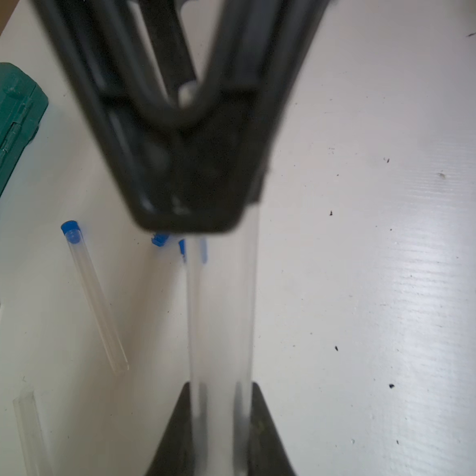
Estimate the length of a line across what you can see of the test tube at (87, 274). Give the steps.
Real span ≈ 15.9 cm
Edge pixels: (68, 220), (123, 372)
Span in pixels = sqrt((123 - 68)^2 + (372 - 220)^2) = 162 px
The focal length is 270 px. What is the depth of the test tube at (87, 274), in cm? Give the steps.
Depth = focal length * real span / span in pixels = 270 * 15.9 / 162 = 26.5 cm
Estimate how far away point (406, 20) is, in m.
0.277
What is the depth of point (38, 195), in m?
0.331
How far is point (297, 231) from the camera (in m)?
0.238
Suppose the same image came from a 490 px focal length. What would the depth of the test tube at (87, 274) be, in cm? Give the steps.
Depth = focal length * real span / span in pixels = 490 * 15.9 / 162 = 48.1 cm
